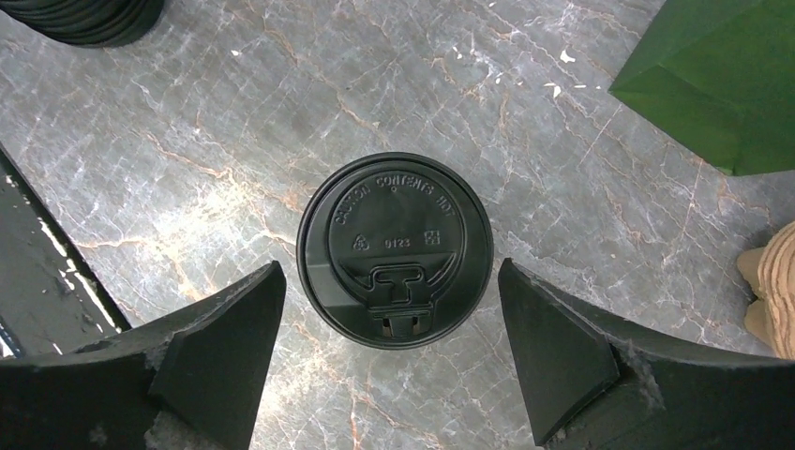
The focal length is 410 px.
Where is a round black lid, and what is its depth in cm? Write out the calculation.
Pixel: (396, 246)
Edge pixels: (297, 250), (492, 250)
Apparent size = 492 - 297 = 195 px
Real size ≈ 8.6 cm
Depth = focal length * real size / apparent size = 410 * 8.6 / 195 = 18.1 cm
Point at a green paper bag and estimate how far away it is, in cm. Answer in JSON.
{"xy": [705, 80], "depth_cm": 22.3}
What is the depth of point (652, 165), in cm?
28.6
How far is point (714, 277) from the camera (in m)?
0.29
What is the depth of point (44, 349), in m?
0.27
